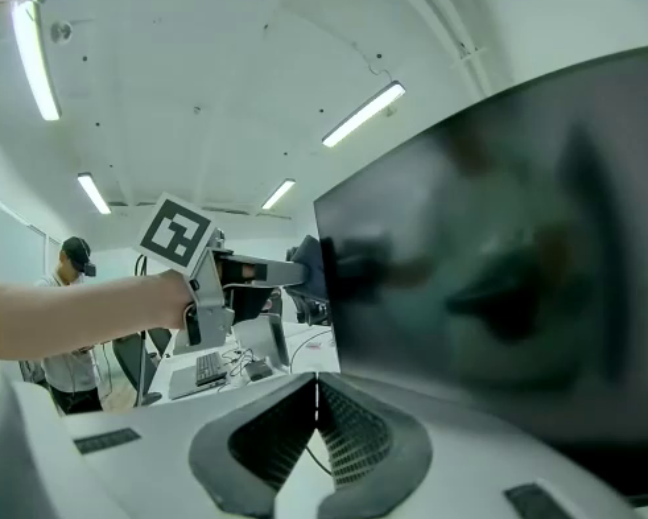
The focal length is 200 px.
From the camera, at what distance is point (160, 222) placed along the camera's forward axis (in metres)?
0.149

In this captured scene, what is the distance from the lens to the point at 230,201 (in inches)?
179.18

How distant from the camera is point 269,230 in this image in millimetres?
5336

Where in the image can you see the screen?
(532, 272)

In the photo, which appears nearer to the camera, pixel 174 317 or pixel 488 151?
pixel 488 151

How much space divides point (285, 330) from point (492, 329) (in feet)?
5.169

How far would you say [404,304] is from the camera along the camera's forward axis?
18.1 cm

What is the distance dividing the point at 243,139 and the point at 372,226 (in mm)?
3418

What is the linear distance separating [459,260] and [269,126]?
330.9 cm

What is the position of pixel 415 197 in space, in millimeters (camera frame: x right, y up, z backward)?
(82, 56, -168)

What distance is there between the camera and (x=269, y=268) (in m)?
0.217

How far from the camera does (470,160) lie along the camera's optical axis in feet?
0.423

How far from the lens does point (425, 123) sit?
2.651m

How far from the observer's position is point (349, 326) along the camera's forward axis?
0.775 feet

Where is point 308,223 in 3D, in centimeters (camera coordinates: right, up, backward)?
(-42.1, 95.5, -527.7)

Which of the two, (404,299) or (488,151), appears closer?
(488,151)

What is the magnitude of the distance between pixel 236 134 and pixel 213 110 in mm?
554

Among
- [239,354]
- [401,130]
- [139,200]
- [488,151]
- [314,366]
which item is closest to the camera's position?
[488,151]
